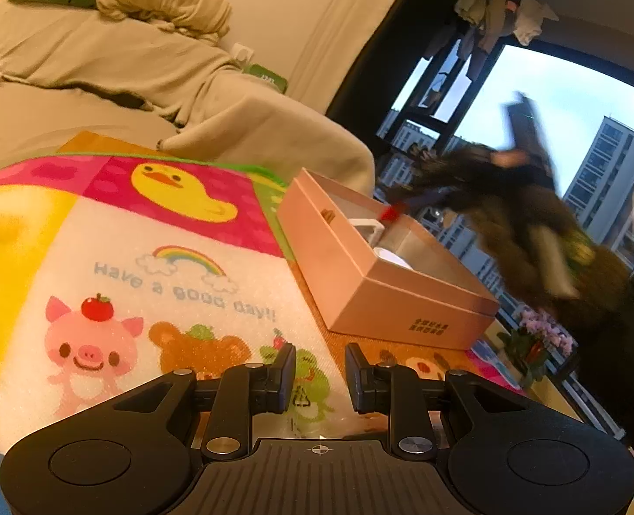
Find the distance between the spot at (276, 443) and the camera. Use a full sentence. The distance from the camera to the spot at (276, 443) comes out to 60 mm.
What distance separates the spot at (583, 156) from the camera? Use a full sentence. The estimated depth of the spot at (583, 156) from the camera is 1707 mm.
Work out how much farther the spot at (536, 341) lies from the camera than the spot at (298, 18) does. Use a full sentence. With the spot at (298, 18) set to zero depth, the spot at (536, 341) sits at 349 mm.
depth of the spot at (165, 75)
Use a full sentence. The estimated depth of the spot at (165, 75) from the camera is 801 mm.
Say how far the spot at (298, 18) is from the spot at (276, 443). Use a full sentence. The spot at (298, 18) and the spot at (276, 443) sit about 1408 mm from each other.
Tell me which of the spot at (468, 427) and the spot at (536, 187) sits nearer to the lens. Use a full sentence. Of the spot at (468, 427) and the spot at (536, 187), the one in front from the camera's view is the spot at (468, 427).
